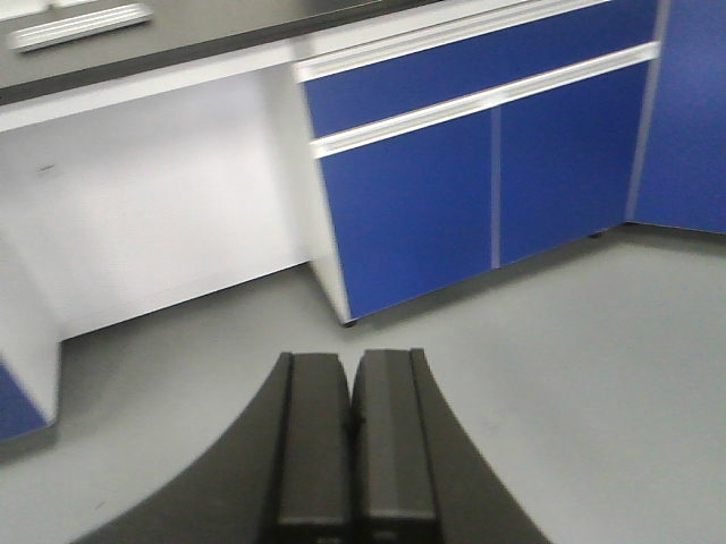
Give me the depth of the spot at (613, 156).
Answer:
129.2 centimetres
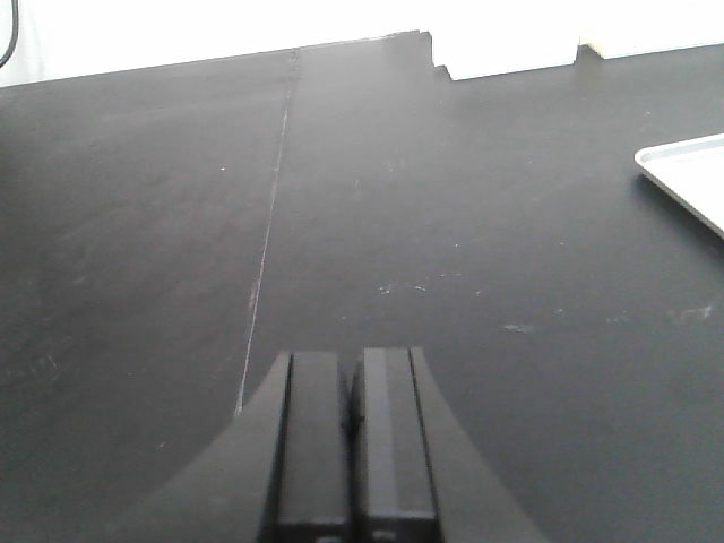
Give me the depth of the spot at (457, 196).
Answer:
40.2 centimetres
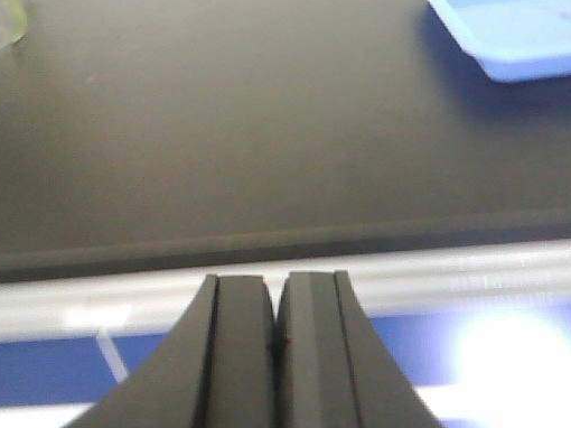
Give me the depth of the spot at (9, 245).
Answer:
33.9 centimetres
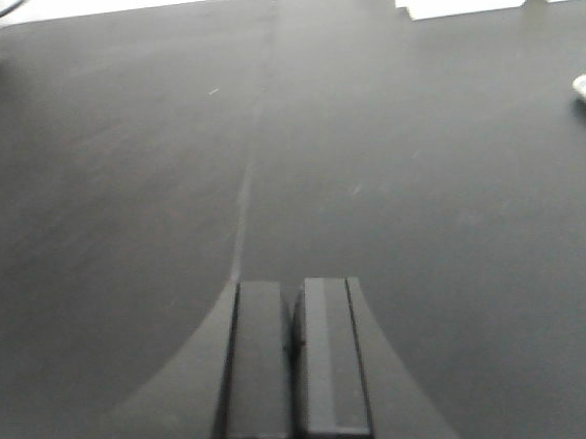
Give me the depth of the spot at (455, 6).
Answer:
58.3 centimetres
